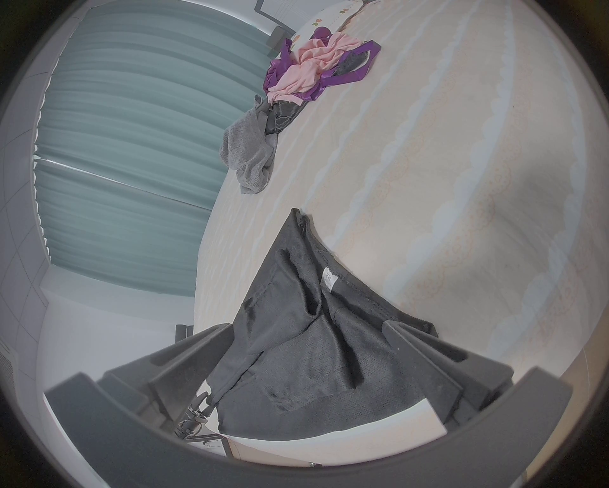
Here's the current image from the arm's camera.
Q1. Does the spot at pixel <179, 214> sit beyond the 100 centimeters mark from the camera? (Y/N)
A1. Y

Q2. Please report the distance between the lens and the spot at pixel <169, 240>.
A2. 156.7 centimeters

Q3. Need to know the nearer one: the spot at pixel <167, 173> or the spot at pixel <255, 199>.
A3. the spot at pixel <255, 199>

